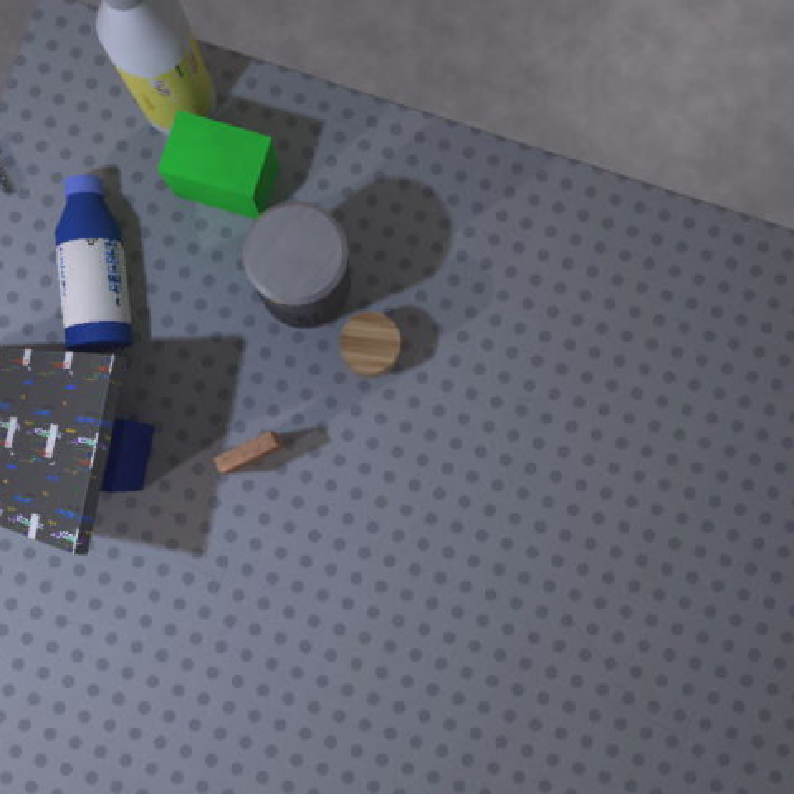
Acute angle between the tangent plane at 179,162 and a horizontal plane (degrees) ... 0 deg
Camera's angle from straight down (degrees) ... 5 deg
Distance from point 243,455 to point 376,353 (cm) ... 12.7 cm
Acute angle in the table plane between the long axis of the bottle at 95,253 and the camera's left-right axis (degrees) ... 83 deg
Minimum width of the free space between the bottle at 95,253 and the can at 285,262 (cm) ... 10.2 cm
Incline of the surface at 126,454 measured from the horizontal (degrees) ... 89 deg
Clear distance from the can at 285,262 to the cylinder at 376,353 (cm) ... 1.5 cm
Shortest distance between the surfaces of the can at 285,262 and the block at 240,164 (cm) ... 2.7 cm
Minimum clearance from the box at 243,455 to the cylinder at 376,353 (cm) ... 7.7 cm
